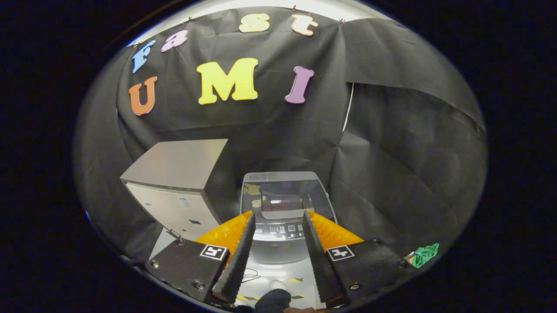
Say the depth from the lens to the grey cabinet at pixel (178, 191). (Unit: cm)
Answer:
27.4 centimeters
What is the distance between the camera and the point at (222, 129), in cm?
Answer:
82.5 centimeters
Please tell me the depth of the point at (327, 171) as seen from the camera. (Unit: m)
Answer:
1.041 meters
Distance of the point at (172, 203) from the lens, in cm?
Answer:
29.7 centimeters
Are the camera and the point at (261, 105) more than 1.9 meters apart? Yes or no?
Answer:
no
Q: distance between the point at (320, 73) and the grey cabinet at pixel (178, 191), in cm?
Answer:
96.2 centimeters
